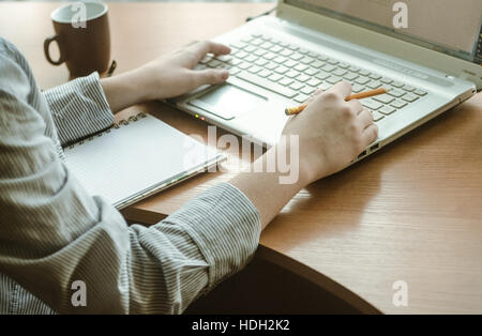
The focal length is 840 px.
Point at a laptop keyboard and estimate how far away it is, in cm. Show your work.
Pixel: (307, 73)
Edges: (207, 56), (419, 98)
Span in pixels = √((419 - 207)² + (98 - 56)²) = 216 px
Actual span ≈ 28.1 cm
Depth = focal length × actual span / span in pixels = 840 × 28.1 / 216 = 109.3 cm
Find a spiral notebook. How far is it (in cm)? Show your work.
Pixel: (137, 158)
Edges: (69, 167), (221, 154)
Span in pixels = √((221 - 69)² + (167 - 154)²) = 153 px
Actual span ≈ 17.5 cm
Depth = focal length × actual span / span in pixels = 840 × 17.5 / 153 = 96.1 cm
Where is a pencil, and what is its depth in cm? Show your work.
Pixel: (347, 100)
Edges: (285, 112), (386, 90)
Span in pixels = √((386 - 285)² + (112 - 90)²) = 103 px
Actual span ≈ 12.0 cm
Depth = focal length × actual span / span in pixels = 840 × 12.0 / 103 = 97.9 cm
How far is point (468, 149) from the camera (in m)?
0.978
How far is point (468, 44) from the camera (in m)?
1.031
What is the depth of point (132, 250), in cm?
85.8
